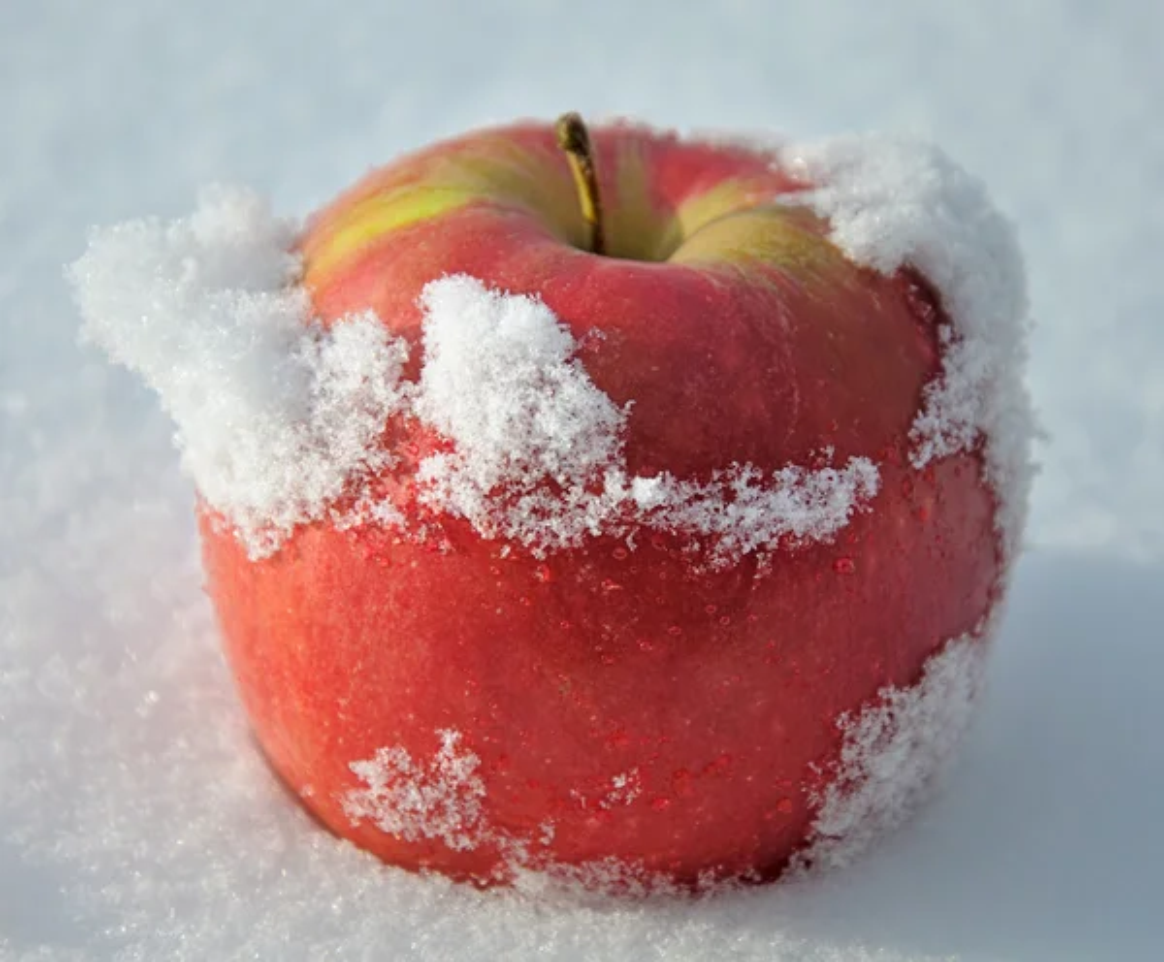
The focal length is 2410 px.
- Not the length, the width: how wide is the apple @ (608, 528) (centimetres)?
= 7.2
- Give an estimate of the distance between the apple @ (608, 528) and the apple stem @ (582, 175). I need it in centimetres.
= 4.1
